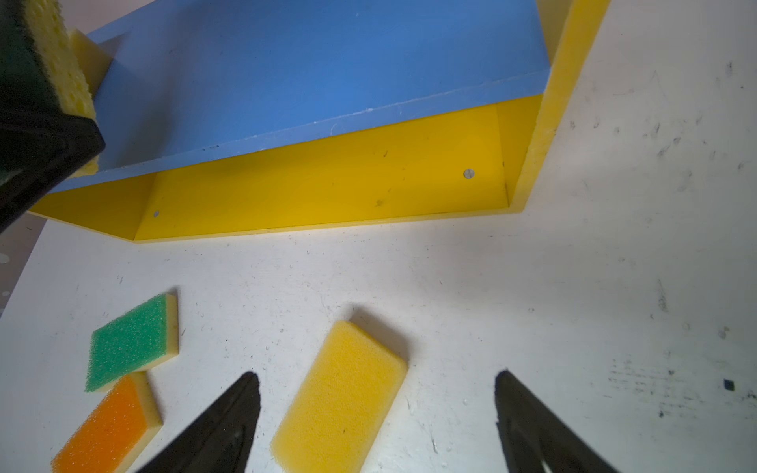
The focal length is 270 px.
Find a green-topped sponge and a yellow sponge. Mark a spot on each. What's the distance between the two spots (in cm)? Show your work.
Green-topped sponge: pixel (138, 340), depth ~ 30.4 cm
Yellow sponge: pixel (332, 422), depth ~ 21.1 cm
Gap in the image plane ~ 24.0 cm
Depth gap = 30.4 - 21.1 = 9.3 cm
Distance = sqrt(gap in the image plane**2 + depth gap**2) = sqrt(24.0**2 + 9.3**2) = 25.7 cm
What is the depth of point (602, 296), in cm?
19.8
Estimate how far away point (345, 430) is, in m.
0.207
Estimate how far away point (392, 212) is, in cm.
26.3
